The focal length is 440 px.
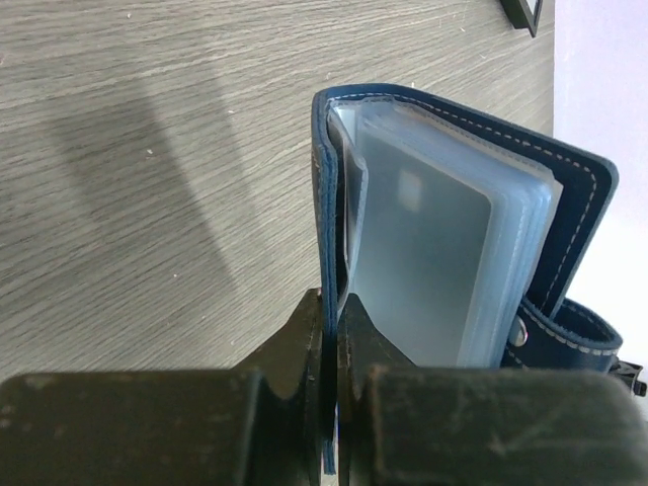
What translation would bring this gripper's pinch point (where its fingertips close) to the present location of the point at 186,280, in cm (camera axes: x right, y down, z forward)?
(-6.2, -0.2, 4.7)

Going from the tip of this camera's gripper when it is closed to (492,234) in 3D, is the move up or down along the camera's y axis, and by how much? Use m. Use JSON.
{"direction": "up", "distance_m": 0.021}

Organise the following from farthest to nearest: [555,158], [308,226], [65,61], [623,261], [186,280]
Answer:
[623,261], [308,226], [186,280], [65,61], [555,158]

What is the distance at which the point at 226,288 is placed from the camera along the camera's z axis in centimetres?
21.2

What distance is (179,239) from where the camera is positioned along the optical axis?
191 millimetres

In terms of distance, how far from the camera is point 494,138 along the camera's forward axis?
11.2 cm

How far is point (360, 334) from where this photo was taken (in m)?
0.100

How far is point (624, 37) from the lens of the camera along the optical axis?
1.745 feet

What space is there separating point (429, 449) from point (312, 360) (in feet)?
0.187

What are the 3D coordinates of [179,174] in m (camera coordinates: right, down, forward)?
(-0.061, -0.029, 0.187)

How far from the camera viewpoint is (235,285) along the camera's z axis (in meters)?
0.216

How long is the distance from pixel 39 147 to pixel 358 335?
12.5 centimetres

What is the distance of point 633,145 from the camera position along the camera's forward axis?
577mm

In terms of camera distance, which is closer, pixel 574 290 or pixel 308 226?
pixel 308 226

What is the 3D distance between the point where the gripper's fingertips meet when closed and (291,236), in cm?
9.7

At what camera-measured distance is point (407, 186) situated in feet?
0.372

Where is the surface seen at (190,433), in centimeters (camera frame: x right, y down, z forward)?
(-0.9, 1.4, 3.1)

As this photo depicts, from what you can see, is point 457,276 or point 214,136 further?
point 214,136

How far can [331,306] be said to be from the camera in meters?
0.101

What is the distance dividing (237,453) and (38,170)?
5.99 inches

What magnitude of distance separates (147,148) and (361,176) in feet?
0.348

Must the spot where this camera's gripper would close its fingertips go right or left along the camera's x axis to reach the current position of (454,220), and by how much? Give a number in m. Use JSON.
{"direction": "right", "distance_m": 0.031}

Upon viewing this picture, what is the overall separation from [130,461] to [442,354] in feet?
0.351

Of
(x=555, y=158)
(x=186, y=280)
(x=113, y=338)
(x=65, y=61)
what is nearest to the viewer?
(x=555, y=158)

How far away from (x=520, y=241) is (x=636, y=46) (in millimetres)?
600

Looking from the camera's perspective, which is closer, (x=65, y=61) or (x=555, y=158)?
(x=555, y=158)

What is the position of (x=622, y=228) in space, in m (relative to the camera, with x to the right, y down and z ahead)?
(0.447, -0.022, 0.637)
